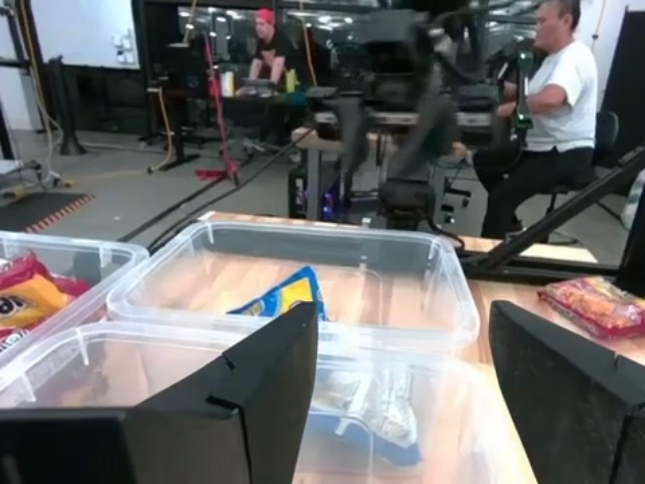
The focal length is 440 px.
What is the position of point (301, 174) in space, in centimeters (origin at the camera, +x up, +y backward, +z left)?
(40.8, -264.9, 11.8)

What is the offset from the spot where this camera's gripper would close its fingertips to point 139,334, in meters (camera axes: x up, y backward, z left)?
(-0.037, -0.169, 0.132)

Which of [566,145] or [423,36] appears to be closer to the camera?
[423,36]

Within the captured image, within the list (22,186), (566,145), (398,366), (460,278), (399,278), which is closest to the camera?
(398,366)

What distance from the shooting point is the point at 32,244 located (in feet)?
1.318

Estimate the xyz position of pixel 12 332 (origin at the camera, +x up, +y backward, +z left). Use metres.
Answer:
(-0.056, -0.285, 0.191)

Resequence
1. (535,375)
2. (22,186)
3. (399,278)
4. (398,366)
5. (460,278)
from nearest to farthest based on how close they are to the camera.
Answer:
1. (535,375)
2. (398,366)
3. (460,278)
4. (399,278)
5. (22,186)

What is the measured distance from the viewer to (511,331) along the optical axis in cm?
8.8

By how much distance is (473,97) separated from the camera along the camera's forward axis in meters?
0.413

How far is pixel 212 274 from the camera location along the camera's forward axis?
456mm

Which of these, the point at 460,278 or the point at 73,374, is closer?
the point at 73,374

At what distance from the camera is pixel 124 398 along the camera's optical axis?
294 millimetres

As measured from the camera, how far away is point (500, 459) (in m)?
0.188

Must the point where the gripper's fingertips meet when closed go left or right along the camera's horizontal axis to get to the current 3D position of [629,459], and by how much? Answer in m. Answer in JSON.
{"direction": "right", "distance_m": 0.021}

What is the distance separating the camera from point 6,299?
0.972 feet

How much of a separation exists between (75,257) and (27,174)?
154.95 inches

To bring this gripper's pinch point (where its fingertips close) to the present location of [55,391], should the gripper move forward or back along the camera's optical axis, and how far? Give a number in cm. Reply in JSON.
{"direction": "forward", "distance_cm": 15.2}

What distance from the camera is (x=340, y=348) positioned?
271mm

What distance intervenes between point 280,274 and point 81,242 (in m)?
0.180

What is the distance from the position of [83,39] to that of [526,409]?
5397mm

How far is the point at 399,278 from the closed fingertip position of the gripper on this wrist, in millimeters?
349

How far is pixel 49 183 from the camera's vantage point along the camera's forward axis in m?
3.616

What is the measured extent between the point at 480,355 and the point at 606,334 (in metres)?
0.165

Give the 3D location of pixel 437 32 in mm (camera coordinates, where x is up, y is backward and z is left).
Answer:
(191, -388, -105)

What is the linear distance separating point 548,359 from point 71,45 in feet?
17.932

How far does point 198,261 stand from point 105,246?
79mm

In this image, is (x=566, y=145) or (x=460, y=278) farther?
(x=566, y=145)
